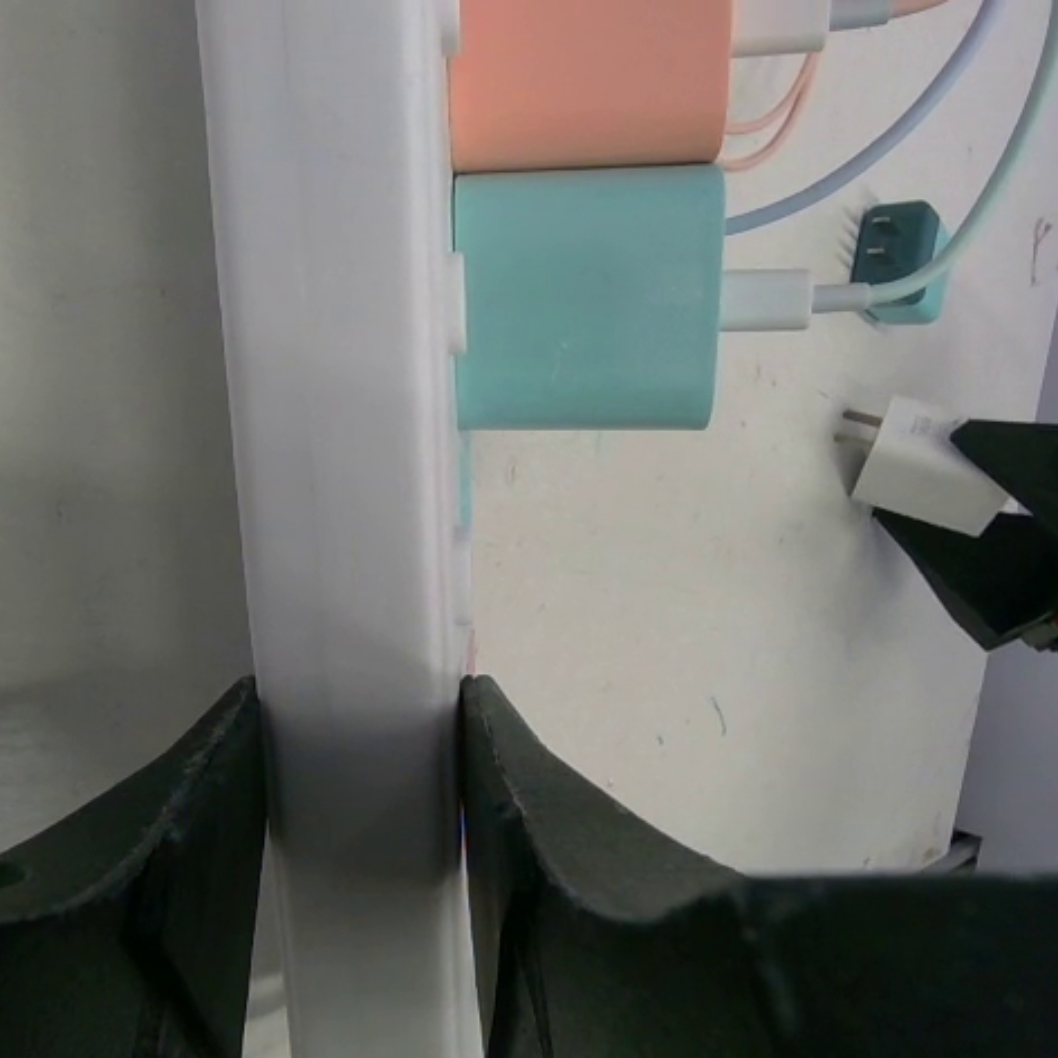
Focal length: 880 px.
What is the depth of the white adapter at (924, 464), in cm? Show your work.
Real size ≈ 5.0 cm
Edges: (908, 514), (943, 410)
Apparent size = √((943 - 908)² + (514 - 410)²) = 110 px
Distance = focal length × real size / apparent size = 880 × 5.0 / 110 = 40.0 cm
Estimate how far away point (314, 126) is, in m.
0.105
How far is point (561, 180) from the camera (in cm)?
12.7
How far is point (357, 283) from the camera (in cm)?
11.0
